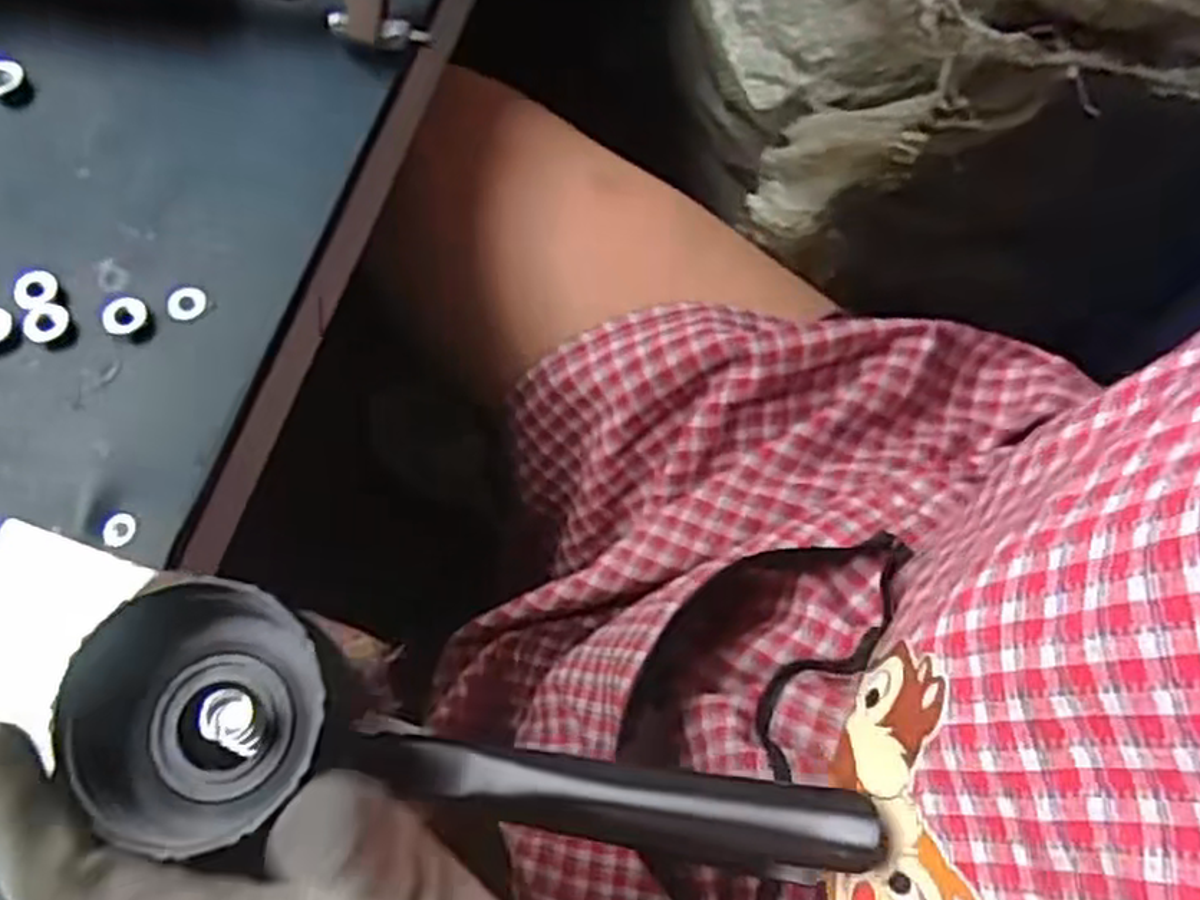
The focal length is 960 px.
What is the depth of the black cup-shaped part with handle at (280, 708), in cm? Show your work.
Edge pixels: (58, 783), (868, 799)
Actual size ≈ 20.6 cm
Size in the image = sqrt((868 - 58)^2 + (799 - 783)^2) = 810 px
Distance = focal length * actual size / size in the image = 960 * 20.6 / 810 = 24.4 cm
